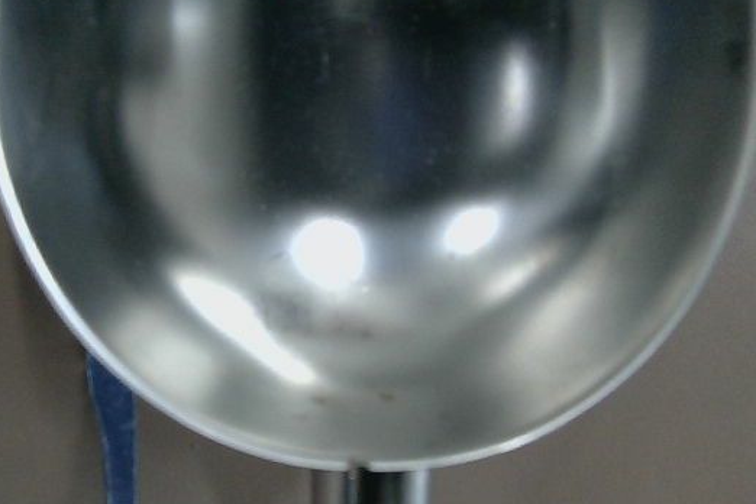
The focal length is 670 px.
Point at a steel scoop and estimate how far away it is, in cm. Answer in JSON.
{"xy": [371, 228], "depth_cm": 11.8}
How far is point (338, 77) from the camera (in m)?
0.117
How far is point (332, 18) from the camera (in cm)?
11.5
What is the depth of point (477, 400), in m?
0.104
